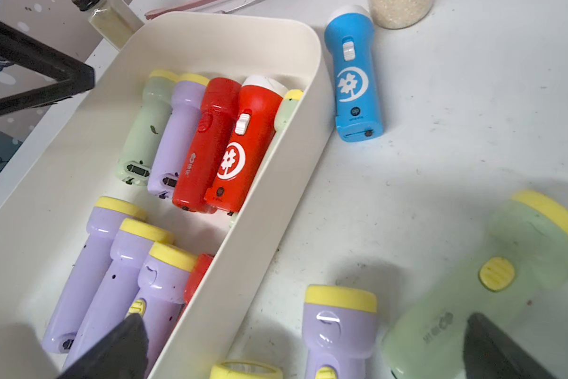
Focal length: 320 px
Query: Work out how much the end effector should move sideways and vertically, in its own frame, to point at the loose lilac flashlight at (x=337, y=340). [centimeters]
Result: The sideways and vertical offset from the gripper's axis to the loose lilac flashlight at (x=337, y=340) is 1.7 centimeters right and 7.9 centimeters down.
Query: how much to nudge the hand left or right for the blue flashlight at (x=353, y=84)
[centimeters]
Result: Looks like 3.8 centimeters right.
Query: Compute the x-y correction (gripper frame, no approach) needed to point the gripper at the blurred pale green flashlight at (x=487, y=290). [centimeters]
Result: The gripper should go 9.3 centimeters right and 4.7 centimeters down.
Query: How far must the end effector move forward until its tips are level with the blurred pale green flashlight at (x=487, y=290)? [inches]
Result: Approximately 2.2 inches.
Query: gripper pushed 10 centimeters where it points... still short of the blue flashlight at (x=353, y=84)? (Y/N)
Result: Y
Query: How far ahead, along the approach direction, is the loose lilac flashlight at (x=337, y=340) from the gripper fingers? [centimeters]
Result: 5.1 centimeters more.
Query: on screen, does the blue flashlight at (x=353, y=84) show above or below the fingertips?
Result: In the image, the blue flashlight at (x=353, y=84) is above the fingertips.
